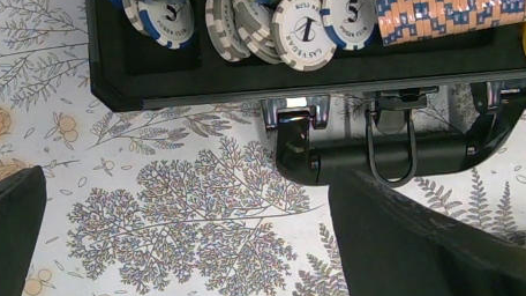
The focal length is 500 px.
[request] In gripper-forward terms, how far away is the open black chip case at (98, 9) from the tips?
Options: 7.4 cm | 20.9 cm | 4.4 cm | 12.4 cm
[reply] 12.4 cm
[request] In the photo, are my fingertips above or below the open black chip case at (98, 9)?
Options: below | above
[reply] below
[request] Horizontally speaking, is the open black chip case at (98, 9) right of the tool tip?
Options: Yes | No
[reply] No
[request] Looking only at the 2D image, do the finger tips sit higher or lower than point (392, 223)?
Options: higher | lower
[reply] higher
